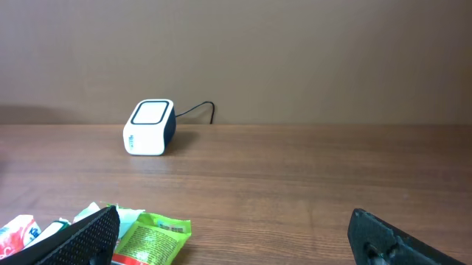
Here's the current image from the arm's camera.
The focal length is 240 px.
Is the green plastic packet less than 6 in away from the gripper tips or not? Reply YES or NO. NO.
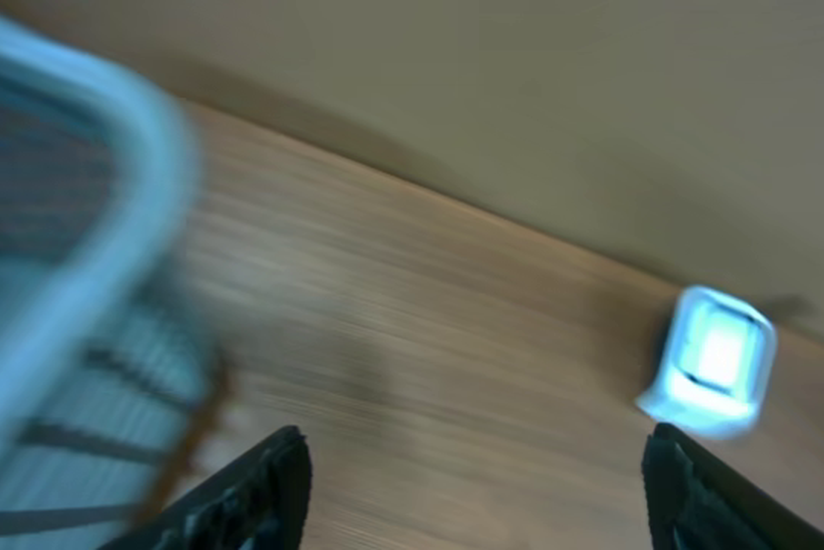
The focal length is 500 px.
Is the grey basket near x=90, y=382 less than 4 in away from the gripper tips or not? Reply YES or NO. NO.
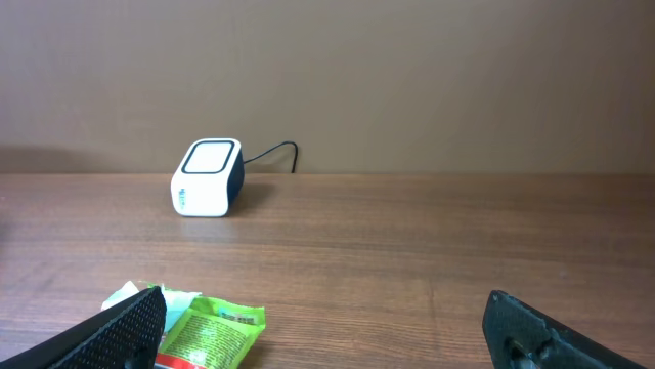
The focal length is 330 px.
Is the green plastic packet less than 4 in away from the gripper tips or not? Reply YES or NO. NO.
